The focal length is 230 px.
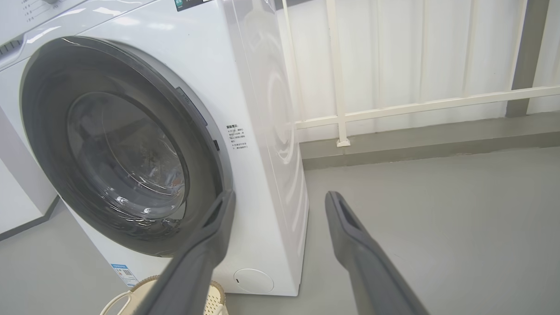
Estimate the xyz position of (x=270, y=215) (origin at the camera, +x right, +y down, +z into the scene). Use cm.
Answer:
(-2.1, 12.2, 47.5)

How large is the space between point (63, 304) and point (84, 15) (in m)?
0.952

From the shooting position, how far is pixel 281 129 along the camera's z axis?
0.609m

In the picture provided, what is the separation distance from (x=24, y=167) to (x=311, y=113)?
76.39 inches

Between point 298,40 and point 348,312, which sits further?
point 298,40

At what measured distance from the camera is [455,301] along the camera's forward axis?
509 mm

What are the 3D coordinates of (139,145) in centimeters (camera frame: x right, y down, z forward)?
(-31.2, -2.6, 49.9)

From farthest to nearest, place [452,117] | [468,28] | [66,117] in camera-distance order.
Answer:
[452,117], [468,28], [66,117]

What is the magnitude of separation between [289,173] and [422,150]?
33.25 inches

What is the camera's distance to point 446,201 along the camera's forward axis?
0.842m

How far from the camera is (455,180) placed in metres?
0.948

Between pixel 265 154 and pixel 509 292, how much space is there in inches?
25.88

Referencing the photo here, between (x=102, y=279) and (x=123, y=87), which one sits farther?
(x=102, y=279)

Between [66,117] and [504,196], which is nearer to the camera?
[66,117]

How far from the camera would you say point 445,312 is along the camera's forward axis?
491 millimetres

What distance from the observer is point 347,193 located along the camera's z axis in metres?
1.025

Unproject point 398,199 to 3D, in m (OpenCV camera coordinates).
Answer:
(0.475, 0.168, 0.916)

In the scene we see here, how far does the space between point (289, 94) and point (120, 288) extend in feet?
2.959

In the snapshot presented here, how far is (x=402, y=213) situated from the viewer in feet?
2.736

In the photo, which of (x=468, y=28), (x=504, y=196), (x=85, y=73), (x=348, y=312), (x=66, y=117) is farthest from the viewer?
(x=468, y=28)

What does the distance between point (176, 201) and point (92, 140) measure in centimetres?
24.7

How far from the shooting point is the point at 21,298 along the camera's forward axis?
0.777 meters

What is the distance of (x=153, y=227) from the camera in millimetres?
527
